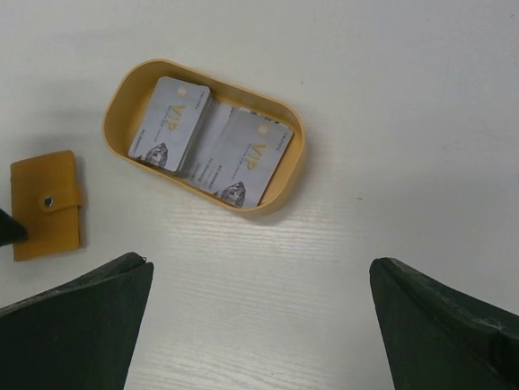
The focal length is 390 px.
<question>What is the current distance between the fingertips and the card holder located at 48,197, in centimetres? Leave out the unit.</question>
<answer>32.5</answer>
